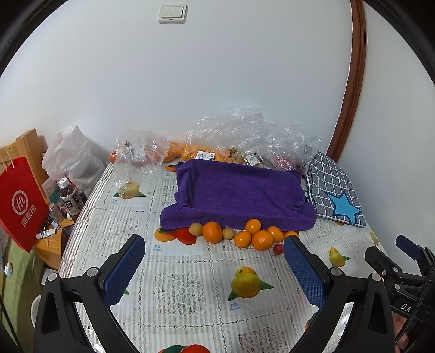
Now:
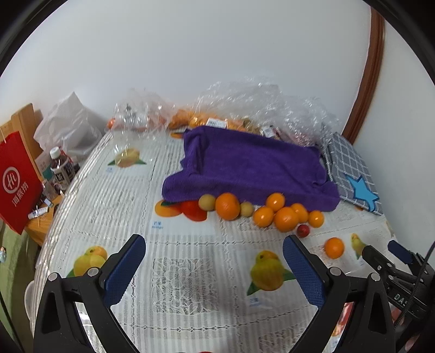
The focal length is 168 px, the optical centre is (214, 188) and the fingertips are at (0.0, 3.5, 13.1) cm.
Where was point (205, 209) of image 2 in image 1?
[194, 235]
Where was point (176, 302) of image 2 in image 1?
[173, 306]
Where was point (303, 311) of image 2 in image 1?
[278, 315]
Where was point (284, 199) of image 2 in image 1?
[260, 224]
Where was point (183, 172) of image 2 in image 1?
[176, 205]
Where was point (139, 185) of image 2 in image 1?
[141, 215]
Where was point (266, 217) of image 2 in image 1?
[244, 240]
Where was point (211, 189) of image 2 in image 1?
[199, 218]
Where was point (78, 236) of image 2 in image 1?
[93, 257]
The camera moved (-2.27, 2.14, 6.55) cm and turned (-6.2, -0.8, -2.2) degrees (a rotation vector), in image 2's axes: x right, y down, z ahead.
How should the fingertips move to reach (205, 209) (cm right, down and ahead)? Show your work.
Same point in image 1: (194, 235)
Lens distortion: small
With the camera's turn undone = (194, 235) rotated by (6.2, 0.8, 2.2) degrees = (195, 215)
Parallax in x = 195 - 205 = -10 px
Pixels from centre = 195 - 214 = -19 px
Depth = (focal length * move right - pixels from centre * move ahead) / parallax = (168 * (-2.27) - (-19) * 6.55) / (-10) = (-381.36 - (-124.45)) / (-10) = -256.91 / (-10) = 25.7 cm
Right of the camera ~ -1.5 cm
Down from the camera ~ 3.3 cm
From the fingertips = (right, down, depth) - fingertips = (-1.5, 3.3, 25.7) - (0.0, 3.5, 13.1) = (-1.5, -0.2, 12.6) cm
Would the fingertips close on that exact spot? no
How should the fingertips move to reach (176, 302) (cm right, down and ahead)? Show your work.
Same point in image 1: (173, 306)
Lens distortion: too large to triangulate
Estimated depth ~ 16.1 cm
Right of the camera ~ -4.5 cm
Down from the camera ~ 13.5 cm
From the fingertips = (right, down, depth) - fingertips = (-4.5, 13.5, 16.1) - (0.0, 3.5, 13.1) = (-4.5, 10.0, 3.0) cm
Would the fingertips close on that exact spot? no
